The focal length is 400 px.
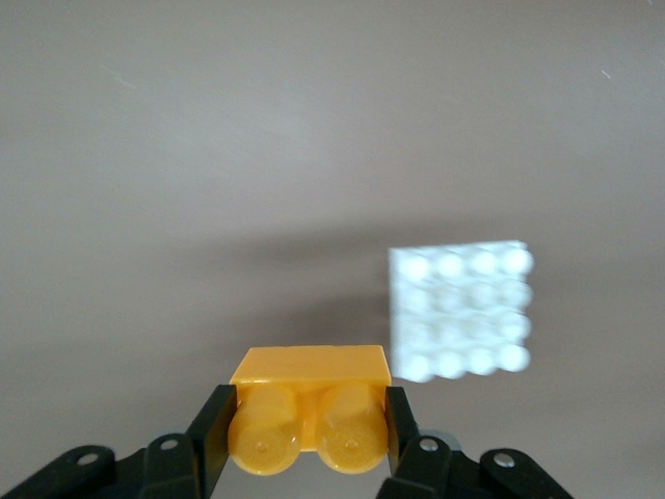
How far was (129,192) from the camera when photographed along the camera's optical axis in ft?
1.110

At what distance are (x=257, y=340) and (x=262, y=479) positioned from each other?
150 millimetres

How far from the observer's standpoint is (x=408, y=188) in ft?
1.201

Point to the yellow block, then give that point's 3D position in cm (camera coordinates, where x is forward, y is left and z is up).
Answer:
(309, 413), at (15.0, 1.0, -6.0)

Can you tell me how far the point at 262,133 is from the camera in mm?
341

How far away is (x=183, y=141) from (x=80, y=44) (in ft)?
0.338

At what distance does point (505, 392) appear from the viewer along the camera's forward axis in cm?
42.4

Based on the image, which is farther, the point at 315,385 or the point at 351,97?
the point at 351,97

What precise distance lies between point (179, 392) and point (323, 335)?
0.479ft

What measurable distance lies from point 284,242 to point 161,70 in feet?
0.564

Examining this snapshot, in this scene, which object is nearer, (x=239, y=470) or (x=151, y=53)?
(x=151, y=53)

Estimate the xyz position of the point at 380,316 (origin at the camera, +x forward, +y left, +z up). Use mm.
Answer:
(388, -43, -60)

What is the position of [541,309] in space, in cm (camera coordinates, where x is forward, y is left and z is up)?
(40.8, -21.0, -5.6)

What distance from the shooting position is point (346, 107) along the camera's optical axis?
345 millimetres

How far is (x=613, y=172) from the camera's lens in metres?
0.386

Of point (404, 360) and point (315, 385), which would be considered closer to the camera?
point (315, 385)

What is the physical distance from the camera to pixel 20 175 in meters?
0.326

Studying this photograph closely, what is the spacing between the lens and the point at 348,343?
0.391m
